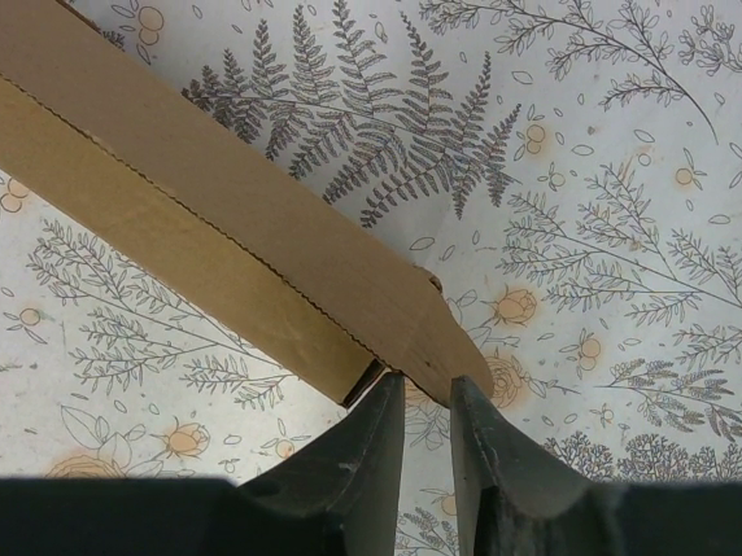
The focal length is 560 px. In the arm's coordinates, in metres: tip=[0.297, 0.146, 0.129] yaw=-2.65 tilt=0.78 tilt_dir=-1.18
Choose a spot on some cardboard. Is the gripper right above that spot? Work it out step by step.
Cardboard: at (1, 68)
Spot straight below the gripper: (420, 369)
Offset right in the picture ≈ -0.108 m
Offset up in the picture ≈ 0.085 m
Picture right, in the arm's axes = (cos(yaw), sin(yaw)) = (cos(-2.65), sin(-2.65)) = (-0.882, -0.472)
Picture up, in the arm's axes = (-sin(yaw), cos(yaw)) = (0.472, -0.882)
Move = offset right · picture right + offset up · picture up = -0.108 · (-0.882, -0.472) + 0.085 · (0.472, -0.882) = (0.135, -0.024) m
Goal = tip + move = (0.297, 0.146) + (0.135, -0.024) = (0.432, 0.122) m
Distance to move = √(0.135² + (-0.024)²) = 0.137 m
Lined up (within 0.02 m)? 0.137 ≥ 0.02, so no
